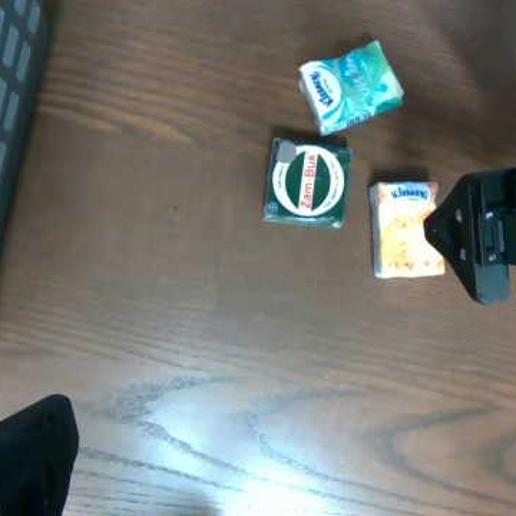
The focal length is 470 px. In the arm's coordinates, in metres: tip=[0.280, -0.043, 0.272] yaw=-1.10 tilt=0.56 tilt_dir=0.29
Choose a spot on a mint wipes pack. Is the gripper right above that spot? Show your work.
Mint wipes pack: at (349, 85)
Going straight down, the gripper lands at: (256, 333)
Gap right in the picture ~ 0.065 m
Gap up in the picture ~ 0.192 m
Picture right, in the arm's axes = (cos(yaw), sin(yaw)) = (cos(-1.10), sin(-1.10)) = (0.454, -0.891)
Picture up, in the arm's axes = (-sin(yaw), cos(yaw)) = (0.891, 0.454)
Move = gap right * picture right + gap up * picture up = 0.065 * (0.454, -0.891) + 0.192 * (0.891, 0.454) = (0.201, 0.029) m
New position = tip + move = (0.280, -0.043) + (0.201, 0.029) = (0.481, -0.014) m
Distance to move = sqrt(0.201**2 + 0.029**2) = 0.203 m
Lined up (within 0.02 m)? 0.203 >= 0.02, so no
